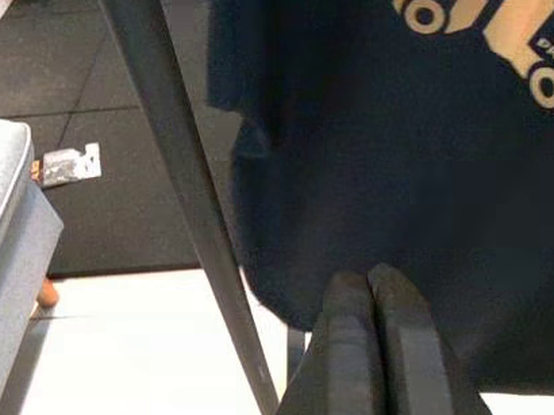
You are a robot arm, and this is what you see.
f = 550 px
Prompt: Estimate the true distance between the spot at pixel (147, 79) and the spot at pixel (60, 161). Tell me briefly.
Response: Roughly 43.5 in.

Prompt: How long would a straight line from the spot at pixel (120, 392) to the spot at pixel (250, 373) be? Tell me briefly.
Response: Approximately 21.7 in.

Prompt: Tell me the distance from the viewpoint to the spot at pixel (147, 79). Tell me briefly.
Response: 7.5 in from the camera.

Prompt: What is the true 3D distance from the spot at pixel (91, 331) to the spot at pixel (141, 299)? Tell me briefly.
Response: Around 3.7 in, point to point.

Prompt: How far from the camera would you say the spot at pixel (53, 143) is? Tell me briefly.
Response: Estimated at 49.6 in.

